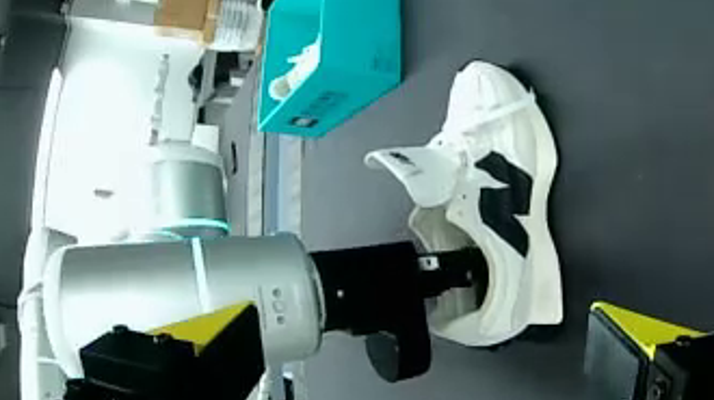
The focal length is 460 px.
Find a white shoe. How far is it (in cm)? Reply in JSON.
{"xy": [479, 180], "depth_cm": 41.0}
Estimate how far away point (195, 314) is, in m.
0.24
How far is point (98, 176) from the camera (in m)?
3.76
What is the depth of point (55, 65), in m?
3.67
